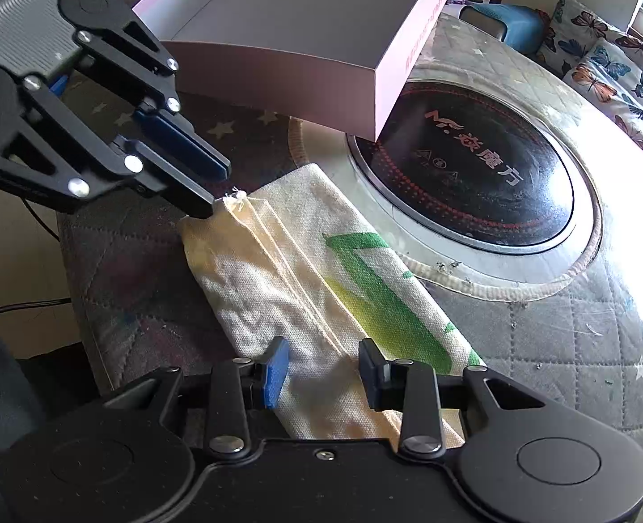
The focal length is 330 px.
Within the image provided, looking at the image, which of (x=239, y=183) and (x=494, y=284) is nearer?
(x=494, y=284)

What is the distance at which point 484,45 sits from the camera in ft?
1.359

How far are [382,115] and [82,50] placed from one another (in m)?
0.212

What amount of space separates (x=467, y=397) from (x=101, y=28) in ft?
0.707

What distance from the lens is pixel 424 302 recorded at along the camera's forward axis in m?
0.175

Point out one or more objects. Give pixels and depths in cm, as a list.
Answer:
- pink open cardboard box [316,35]: 30.0 cm

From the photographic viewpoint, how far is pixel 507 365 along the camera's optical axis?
0.170m

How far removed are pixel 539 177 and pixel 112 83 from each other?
13.33 inches

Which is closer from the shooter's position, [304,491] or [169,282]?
[304,491]

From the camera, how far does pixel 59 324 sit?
2.559ft

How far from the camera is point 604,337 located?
0.576 ft

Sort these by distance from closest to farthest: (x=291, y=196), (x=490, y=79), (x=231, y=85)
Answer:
(x=291, y=196) → (x=231, y=85) → (x=490, y=79)

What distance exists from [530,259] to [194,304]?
23.2cm

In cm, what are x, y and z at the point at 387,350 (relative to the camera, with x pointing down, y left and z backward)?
(4.6, -3.4, -16.5)

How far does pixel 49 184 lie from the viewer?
8.9 cm

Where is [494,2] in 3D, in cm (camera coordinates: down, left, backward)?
(-157.8, -104.0, -136.1)

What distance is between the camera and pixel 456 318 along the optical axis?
18.6 cm

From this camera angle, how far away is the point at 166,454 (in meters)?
0.048
